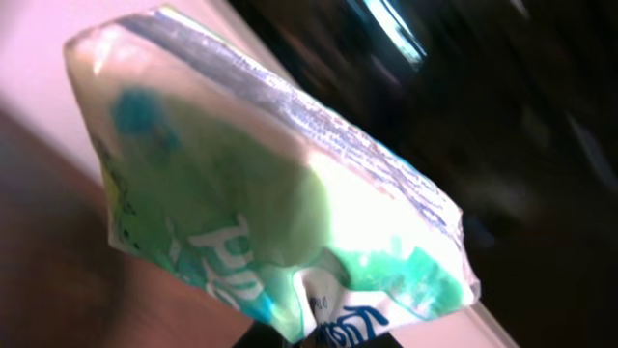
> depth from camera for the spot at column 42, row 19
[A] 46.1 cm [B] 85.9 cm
[A]
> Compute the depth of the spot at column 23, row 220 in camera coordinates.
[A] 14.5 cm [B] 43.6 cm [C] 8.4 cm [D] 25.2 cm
[B]
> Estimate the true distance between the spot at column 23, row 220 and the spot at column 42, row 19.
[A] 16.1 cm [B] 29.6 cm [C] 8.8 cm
[B]
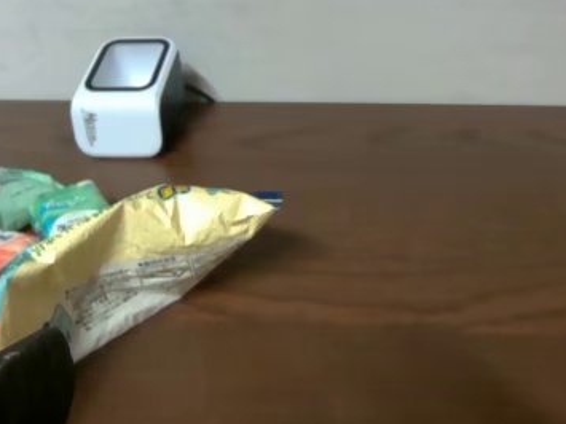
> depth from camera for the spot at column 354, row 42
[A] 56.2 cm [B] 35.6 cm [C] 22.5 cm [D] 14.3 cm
[A]
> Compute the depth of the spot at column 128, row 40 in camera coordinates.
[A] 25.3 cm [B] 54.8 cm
[B]
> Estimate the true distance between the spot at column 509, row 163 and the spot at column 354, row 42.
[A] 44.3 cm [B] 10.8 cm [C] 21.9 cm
[C]
